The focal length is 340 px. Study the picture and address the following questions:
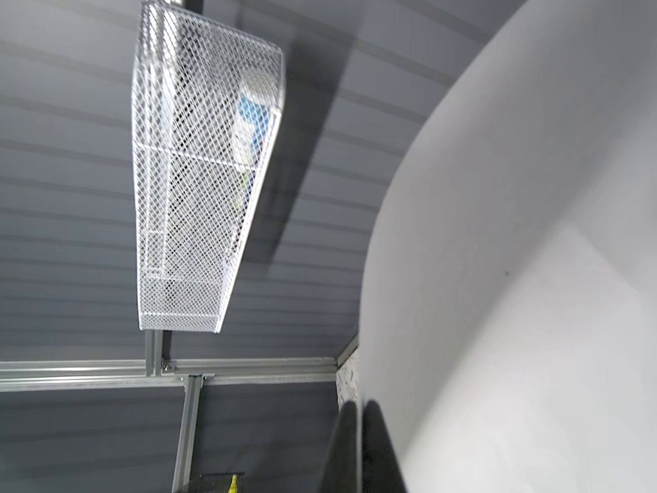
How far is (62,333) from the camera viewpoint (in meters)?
0.74

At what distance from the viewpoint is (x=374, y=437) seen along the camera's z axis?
0.08 m

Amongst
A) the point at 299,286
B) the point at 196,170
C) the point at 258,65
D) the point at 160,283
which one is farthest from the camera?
the point at 299,286

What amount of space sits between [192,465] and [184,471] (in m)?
0.03

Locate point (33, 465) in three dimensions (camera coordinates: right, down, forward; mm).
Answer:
(-562, 392, 748)

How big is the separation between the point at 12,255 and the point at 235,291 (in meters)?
0.33

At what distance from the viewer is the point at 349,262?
68.5cm

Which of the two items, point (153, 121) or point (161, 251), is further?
point (161, 251)

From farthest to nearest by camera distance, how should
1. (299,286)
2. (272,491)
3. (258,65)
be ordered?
(272,491), (299,286), (258,65)

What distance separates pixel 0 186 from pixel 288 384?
29.16 inches

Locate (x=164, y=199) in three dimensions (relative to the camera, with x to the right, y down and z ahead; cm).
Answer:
(-16.4, -4.7, 36.5)

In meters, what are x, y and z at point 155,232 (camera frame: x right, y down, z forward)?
(-0.187, -0.016, 0.399)

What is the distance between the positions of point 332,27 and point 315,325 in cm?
65.7

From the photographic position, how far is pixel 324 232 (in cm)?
60.3

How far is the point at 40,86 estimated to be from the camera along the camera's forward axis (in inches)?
15.04

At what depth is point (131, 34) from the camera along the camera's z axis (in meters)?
0.35

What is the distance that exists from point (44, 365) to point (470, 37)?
99.9cm

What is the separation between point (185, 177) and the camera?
13.72 inches

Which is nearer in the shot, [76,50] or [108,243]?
[76,50]

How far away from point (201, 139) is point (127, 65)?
0.14 metres

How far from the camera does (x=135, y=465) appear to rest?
2.601 ft

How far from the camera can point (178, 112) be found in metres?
0.30

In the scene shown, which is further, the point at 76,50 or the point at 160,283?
the point at 160,283
